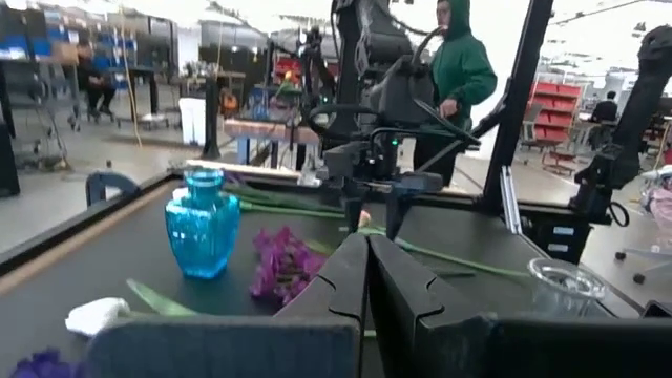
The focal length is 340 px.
Toward the leaf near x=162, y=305, the blue vase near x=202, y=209 must move in the image in this vertical direction: down.
The translation of the purple sprig near x=290, y=264 that puts it where the blue vase near x=202, y=209 is, in camera coordinates, is 3.7 inches left, 2.8 inches up and 1.8 inches back.
The horizontal direction the purple sprig must move in the image to reach the leaf is left.
